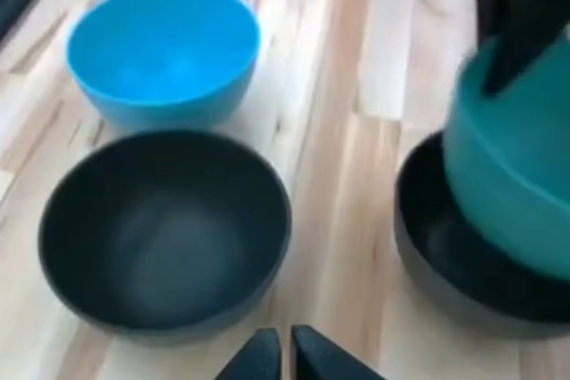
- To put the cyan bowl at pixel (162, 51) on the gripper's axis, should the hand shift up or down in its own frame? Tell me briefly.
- It's up.
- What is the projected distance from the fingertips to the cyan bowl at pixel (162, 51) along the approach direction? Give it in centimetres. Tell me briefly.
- About 39.3cm, forward only.
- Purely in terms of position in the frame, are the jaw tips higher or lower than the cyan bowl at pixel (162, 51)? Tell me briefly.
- In the frame, the jaw tips appear lower than the cyan bowl at pixel (162, 51).
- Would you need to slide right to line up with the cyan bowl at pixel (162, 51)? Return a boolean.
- false
